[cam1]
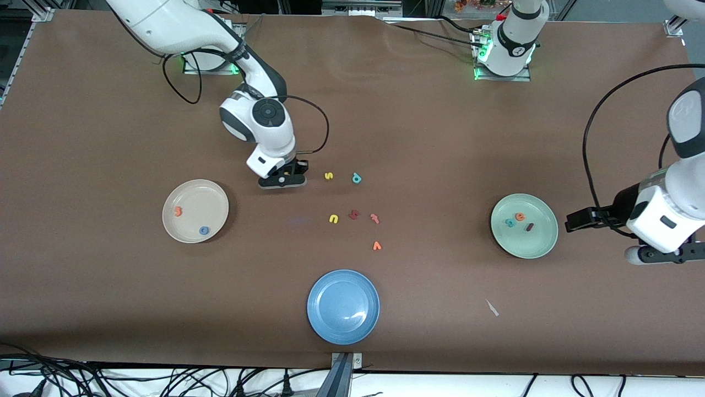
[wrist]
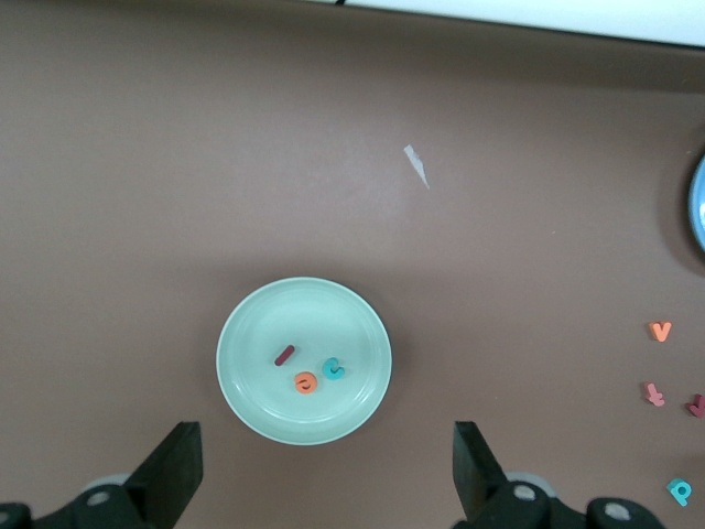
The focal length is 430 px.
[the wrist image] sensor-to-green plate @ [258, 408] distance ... 50.0 cm
